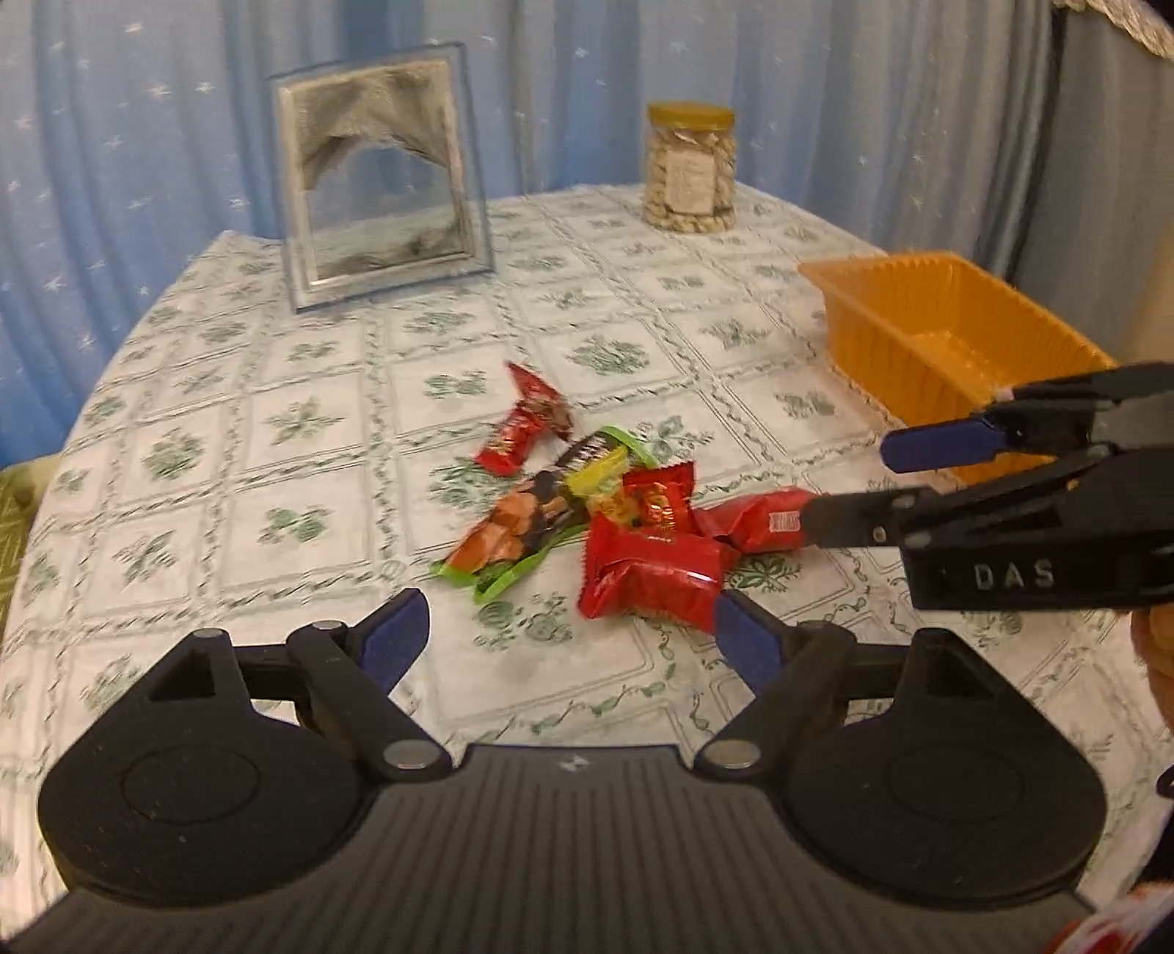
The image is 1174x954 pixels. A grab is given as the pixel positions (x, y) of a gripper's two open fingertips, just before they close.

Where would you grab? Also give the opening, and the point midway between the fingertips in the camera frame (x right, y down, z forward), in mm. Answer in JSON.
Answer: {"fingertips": [[491, 408], [552, 445]], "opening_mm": 46, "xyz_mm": [-27, -20, 285]}

